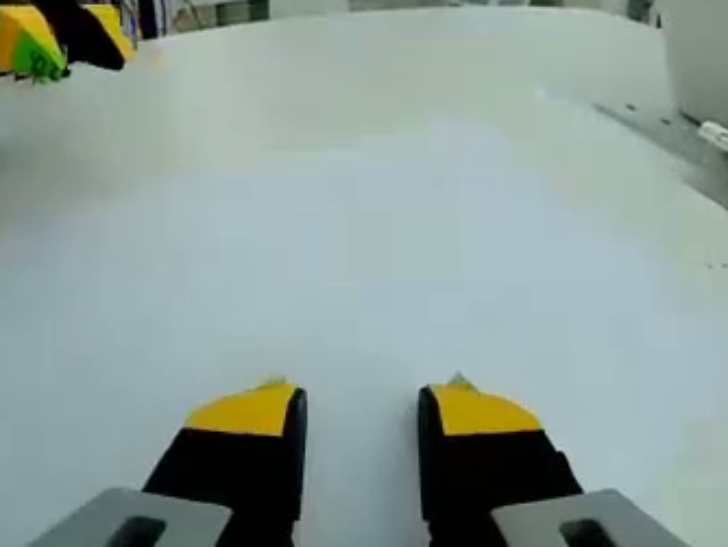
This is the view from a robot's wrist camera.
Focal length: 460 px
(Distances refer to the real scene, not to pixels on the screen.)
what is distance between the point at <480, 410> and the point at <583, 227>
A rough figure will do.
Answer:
Approximately 5 inches.
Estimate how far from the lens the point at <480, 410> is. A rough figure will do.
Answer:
Approximately 4 inches.
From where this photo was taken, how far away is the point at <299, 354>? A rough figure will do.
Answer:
Approximately 6 inches.
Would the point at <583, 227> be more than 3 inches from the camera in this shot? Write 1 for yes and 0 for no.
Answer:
1
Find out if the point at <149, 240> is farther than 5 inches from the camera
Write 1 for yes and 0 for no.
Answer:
1
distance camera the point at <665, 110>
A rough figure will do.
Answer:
Approximately 13 inches.
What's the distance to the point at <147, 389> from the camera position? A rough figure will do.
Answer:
Approximately 5 inches.
